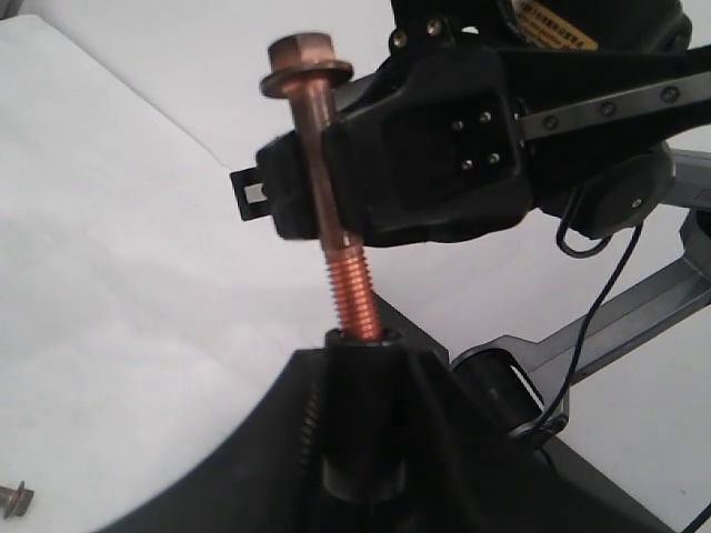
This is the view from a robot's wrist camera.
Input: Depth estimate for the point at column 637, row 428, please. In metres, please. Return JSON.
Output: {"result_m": 0.834}
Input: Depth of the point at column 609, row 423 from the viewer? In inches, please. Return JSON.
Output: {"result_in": 33.0}
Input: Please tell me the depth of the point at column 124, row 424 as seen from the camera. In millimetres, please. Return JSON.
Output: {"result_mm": 395}
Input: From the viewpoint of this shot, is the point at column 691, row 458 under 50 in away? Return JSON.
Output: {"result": true}
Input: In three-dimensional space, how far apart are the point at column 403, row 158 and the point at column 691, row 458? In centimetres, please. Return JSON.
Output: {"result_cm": 91.7}
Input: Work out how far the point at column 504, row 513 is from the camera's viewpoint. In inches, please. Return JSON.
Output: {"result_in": 2.4}
